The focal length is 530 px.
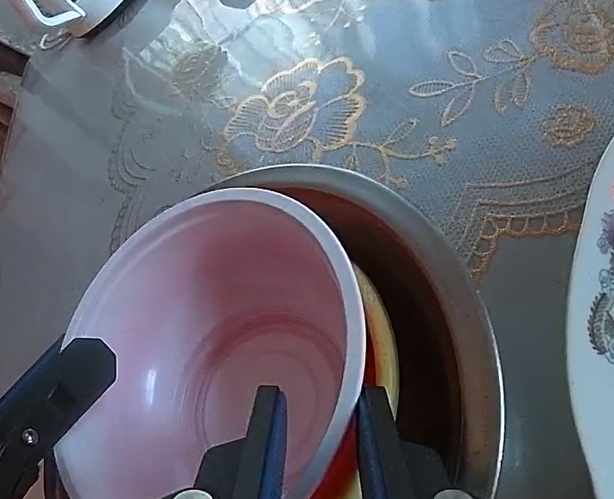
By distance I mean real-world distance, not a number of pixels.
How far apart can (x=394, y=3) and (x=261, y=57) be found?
3.70 inches

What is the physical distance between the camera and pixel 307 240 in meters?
0.149

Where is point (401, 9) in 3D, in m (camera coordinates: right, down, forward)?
(0.052, -0.134, 0.269)

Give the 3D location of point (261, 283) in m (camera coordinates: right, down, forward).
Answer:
(-0.015, 0.011, 0.177)

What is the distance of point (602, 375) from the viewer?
0.107 metres

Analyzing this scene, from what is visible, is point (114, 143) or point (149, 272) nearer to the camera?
point (149, 272)

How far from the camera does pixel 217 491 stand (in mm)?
85

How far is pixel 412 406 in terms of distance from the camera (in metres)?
0.128

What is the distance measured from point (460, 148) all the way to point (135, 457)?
17.3 cm

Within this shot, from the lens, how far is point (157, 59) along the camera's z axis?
0.415 meters

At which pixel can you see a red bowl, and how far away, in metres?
[339, 492], 0.123 metres

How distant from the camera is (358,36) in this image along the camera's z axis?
0.911ft

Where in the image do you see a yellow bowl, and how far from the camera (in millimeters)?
(379, 338), 133 millimeters

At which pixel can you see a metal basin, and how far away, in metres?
[465,296], 0.122 metres

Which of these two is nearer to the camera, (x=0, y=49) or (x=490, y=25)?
(x=490, y=25)

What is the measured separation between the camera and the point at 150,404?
0.598 feet

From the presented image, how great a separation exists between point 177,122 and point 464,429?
0.962ft

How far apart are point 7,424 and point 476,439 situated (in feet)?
0.419

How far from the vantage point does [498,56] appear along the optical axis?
0.718ft

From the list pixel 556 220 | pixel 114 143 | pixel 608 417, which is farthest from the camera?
pixel 114 143
